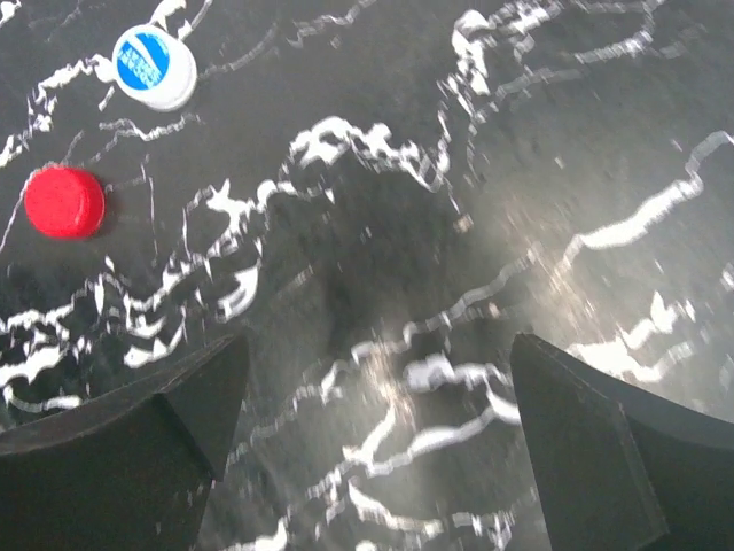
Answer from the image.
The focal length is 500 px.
(1) From the camera's view, which side of the gripper is the red cap at (64, 194) not on, left or right?
Solution: right
(2) To look directly at the red cap at (64, 194), should a person facing the camera head-on turn right or left?
Solution: right
